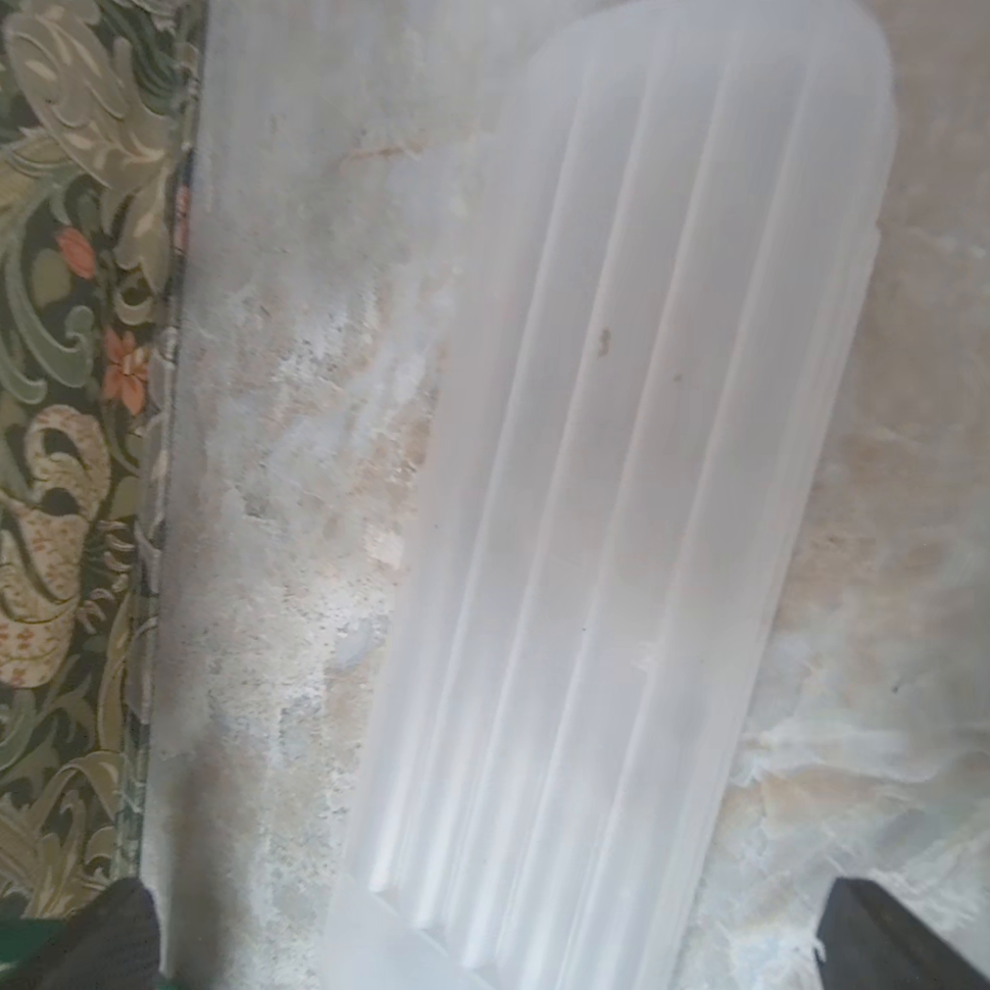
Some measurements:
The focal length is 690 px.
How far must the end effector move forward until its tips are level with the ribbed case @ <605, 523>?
Around 7.0 cm

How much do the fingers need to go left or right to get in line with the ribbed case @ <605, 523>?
Right 2.4 cm

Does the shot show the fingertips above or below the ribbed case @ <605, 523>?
Below

